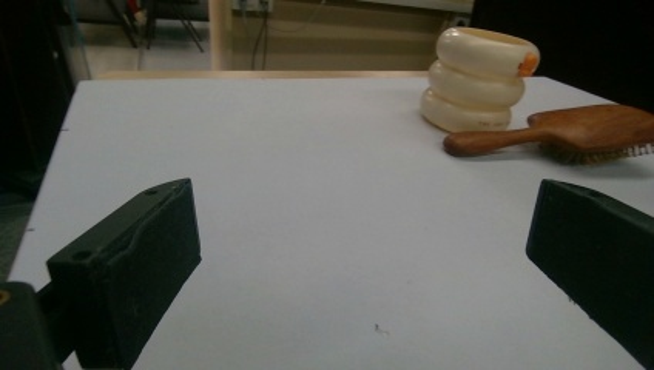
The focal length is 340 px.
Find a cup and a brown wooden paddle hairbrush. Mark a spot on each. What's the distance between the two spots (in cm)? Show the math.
Cup: pixel (480, 68), depth ≈ 32.7 cm
Brown wooden paddle hairbrush: pixel (593, 134), depth ≈ 32.8 cm
Difference across the image ≈ 13.0 cm
Depth difference = 32.8 - 32.7 = 0.1 cm
Total distance = √(difference across the image² + depth difference²) = √(13.0² + 0.1²) = 13.0 cm
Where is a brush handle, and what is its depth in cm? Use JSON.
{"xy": [472, 142], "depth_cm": 32.5}
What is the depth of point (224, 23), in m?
1.500
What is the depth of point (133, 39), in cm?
291.5
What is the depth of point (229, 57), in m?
1.523
